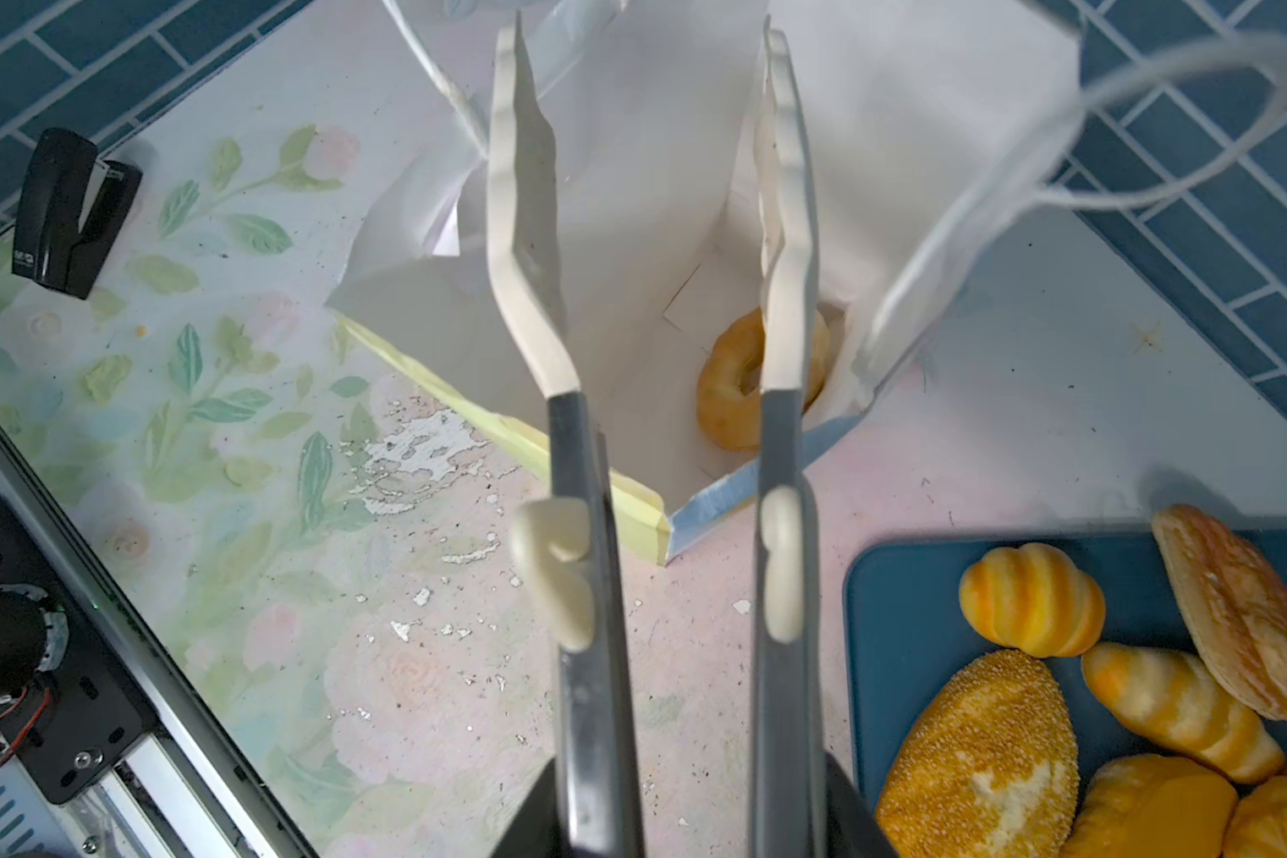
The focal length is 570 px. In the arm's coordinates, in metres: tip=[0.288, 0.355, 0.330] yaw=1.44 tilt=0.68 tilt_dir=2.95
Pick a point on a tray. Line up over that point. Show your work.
Tray: at (908, 635)
Spot straight below the gripper: (655, 633)
Offset right in the image ≈ 0.177 m
Offset up in the image ≈ -0.002 m
Image right, in the arm's axes = (cos(yaw), sin(yaw)) = (cos(1.44), sin(1.44)) = (0.130, 0.991)
Image up, in the arm's axes = (-sin(yaw), cos(yaw)) = (-0.991, 0.130)
Move = offset right * image right + offset up * image up = 0.177 * (0.130, 0.991) + (-0.002) * (-0.991, 0.130) = (0.025, 0.175) m
Target = tip + move = (0.288, 0.355) + (0.025, 0.175) = (0.313, 0.530) m
Length of the move = sqrt(0.025^2 + 0.175^2) = 0.177 m
Lined up before the move (within 0.02 m)? 0.177 >= 0.02, so no
